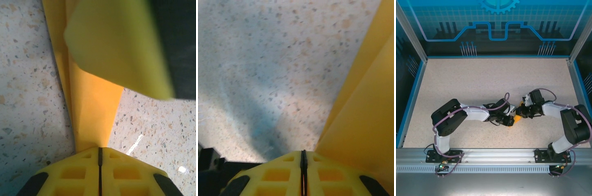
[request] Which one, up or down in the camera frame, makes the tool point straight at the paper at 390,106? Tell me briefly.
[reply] Up, in the camera frame.
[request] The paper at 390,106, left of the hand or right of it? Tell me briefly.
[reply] The answer is right.
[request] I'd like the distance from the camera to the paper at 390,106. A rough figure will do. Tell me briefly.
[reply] About 2 inches.
